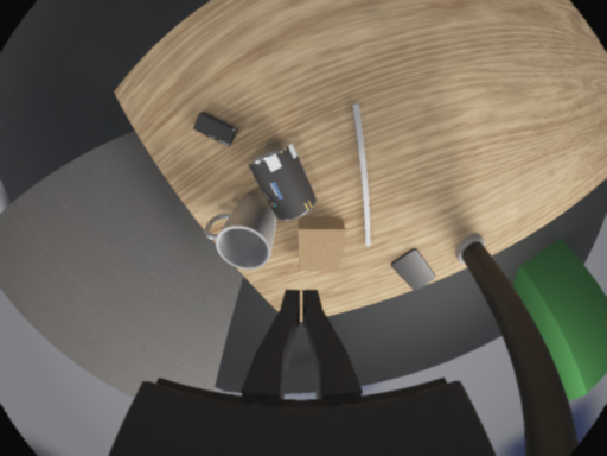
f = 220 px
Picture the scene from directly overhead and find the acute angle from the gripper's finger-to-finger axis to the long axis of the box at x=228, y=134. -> 32 degrees
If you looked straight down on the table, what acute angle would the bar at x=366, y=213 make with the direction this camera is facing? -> 14 degrees
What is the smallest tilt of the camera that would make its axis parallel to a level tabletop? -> 55 degrees
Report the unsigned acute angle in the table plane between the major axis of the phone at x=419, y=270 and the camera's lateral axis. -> 45 degrees
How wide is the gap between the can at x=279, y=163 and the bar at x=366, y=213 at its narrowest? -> 3 in
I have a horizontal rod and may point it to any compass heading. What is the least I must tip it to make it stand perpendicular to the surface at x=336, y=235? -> 88 degrees
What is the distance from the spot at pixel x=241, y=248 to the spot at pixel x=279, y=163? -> 7 in
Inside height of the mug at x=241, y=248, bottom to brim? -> 4 in
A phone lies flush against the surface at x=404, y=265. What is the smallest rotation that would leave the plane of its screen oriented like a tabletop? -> 1 degree
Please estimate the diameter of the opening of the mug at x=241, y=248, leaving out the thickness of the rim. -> 3 in
